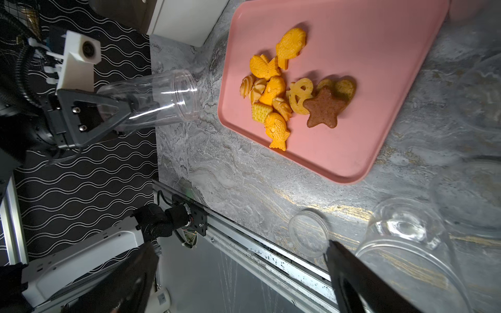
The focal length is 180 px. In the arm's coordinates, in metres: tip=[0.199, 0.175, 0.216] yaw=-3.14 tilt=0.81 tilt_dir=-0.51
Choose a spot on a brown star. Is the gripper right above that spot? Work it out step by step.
Brown star: pixel (324, 107)
Spot straight below the gripper: (341, 182)
Gap right in the picture ≈ -0.018 m
Gap up in the picture ≈ 0.093 m
Picture right, in the arm's axes = (cos(yaw), sin(yaw)) = (cos(-3.14), sin(-3.14)) = (-1.000, -0.002)
Picture up, in the arm's axes = (-sin(yaw), cos(yaw)) = (0.002, -1.000)
Move = gap right · picture right + gap up · picture up = -0.018 · (-1.000, -0.002) + 0.093 · (0.002, -1.000) = (0.018, -0.093) m
New position = tip + move = (0.199, 0.175) + (0.018, -0.093) = (0.217, 0.082) m
Distance to move = √(0.018² + (-0.093)²) = 0.095 m
Lined up (within 0.02 m)? 0.095 ≥ 0.02, so no
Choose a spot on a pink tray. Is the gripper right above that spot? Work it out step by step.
Pink tray: pixel (369, 39)
Spot straight below the gripper: (341, 182)
Gap right in the picture ≈ 0.021 m
Gap up in the picture ≈ 0.167 m
Picture right, in the arm's axes = (cos(yaw), sin(yaw)) = (cos(-3.14), sin(-3.14)) = (-1.000, -0.002)
Picture up, in the arm's axes = (-sin(yaw), cos(yaw)) = (0.002, -1.000)
Move = gap right · picture right + gap up · picture up = 0.021 · (-1.000, -0.002) + 0.167 · (0.002, -1.000) = (-0.021, -0.167) m
New position = tip + move = (0.199, 0.175) + (-0.021, -0.167) = (0.178, 0.008) m
Distance to move = √((-0.021)² + (-0.167)²) = 0.168 m
Lined up (within 0.02 m)? 0.168 ≥ 0.02, so no
